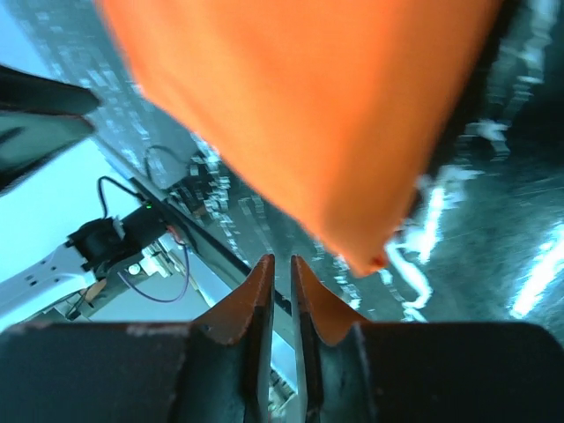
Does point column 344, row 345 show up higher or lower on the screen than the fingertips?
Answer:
Lower
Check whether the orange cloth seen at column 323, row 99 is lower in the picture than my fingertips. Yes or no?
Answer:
No
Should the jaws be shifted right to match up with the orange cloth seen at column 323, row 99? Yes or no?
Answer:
Yes
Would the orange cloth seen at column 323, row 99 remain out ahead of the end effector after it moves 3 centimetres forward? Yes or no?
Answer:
No
